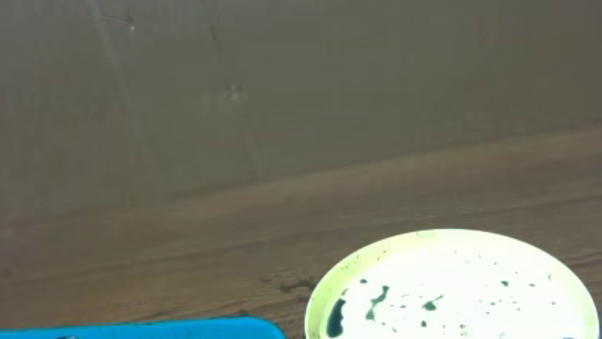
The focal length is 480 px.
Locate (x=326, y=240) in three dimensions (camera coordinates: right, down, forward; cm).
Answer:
(2.6, 7.1, 48.0)

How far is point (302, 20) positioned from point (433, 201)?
258mm

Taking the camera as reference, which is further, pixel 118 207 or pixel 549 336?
pixel 118 207

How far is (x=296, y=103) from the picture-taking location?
0.609 m

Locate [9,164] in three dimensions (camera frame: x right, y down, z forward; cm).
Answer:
(-41.4, -0.7, 69.6)

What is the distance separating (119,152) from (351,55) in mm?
339

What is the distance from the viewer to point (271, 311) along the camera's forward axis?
39.8cm

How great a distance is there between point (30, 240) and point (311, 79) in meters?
0.439

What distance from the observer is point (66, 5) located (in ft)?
1.956

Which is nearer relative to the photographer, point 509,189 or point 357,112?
point 509,189

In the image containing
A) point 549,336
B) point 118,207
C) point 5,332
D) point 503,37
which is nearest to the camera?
point 549,336

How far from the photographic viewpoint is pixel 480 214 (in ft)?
1.478

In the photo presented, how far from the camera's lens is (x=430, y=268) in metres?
0.372

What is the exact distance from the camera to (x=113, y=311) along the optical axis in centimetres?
45.7

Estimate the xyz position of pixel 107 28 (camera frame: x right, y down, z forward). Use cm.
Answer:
(-23.6, -17.2, 60.2)

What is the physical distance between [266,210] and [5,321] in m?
0.292

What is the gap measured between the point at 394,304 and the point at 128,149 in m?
0.455

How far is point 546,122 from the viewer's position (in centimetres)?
57.8

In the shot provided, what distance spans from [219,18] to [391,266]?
366mm

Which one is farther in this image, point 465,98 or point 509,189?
point 465,98

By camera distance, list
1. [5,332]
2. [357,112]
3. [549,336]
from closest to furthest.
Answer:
1. [549,336]
2. [5,332]
3. [357,112]

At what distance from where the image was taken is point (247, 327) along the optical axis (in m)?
0.359

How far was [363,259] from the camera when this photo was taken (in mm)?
389
